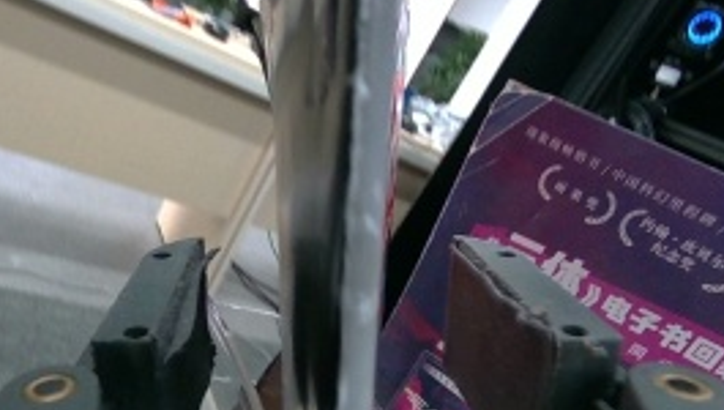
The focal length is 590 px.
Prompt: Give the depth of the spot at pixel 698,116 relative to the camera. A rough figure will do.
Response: 1.32 m

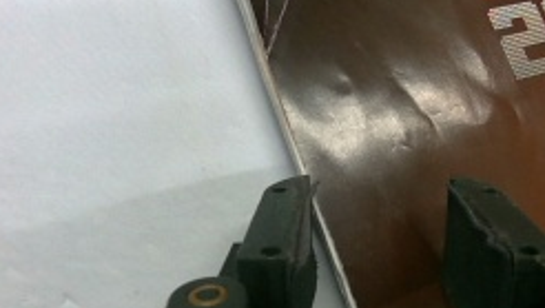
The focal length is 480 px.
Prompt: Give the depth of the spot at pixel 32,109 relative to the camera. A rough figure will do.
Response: 0.11 m

